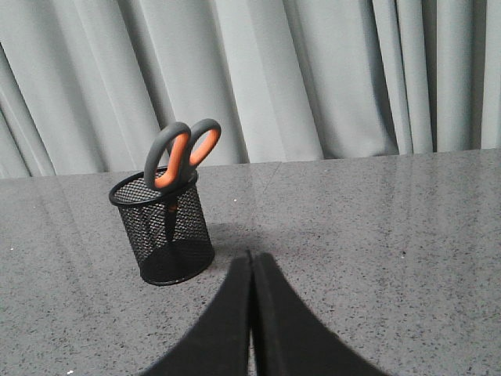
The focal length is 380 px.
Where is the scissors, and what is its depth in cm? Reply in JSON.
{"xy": [185, 160], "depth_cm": 33.5}
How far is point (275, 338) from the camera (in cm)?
7.1
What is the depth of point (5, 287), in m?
0.437
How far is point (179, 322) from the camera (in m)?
0.335
